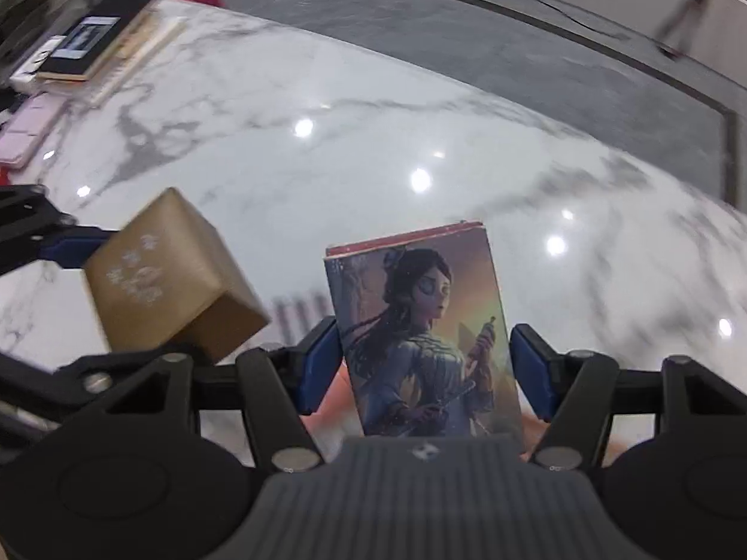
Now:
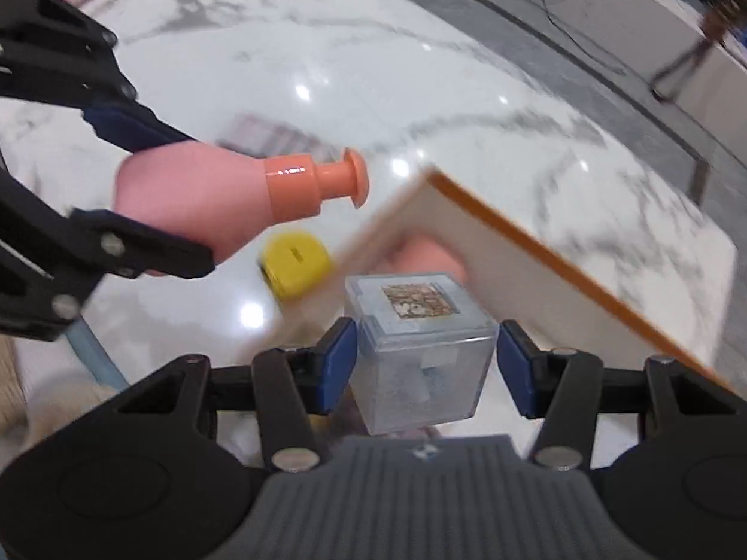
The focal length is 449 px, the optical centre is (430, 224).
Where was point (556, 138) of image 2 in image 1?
[594, 196]
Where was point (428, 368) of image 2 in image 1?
out of view
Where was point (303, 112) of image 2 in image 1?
[294, 261]
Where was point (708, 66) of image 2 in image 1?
[712, 9]
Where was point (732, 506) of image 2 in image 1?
on the gripper
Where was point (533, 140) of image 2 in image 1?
[568, 210]
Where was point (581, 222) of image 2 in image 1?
[642, 303]
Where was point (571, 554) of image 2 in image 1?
on the gripper
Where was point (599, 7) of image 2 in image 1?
out of view
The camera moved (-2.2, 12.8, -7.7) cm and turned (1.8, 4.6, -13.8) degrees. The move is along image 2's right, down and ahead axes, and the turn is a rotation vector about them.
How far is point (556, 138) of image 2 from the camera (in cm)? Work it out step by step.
Match in image 1: (594, 196)
Lens distortion: too large to triangulate
Estimated depth ≈ 53.1 cm
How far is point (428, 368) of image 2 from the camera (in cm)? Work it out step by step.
Match in image 1: out of view, so can't triangulate
Estimated depth ≈ 13.6 cm
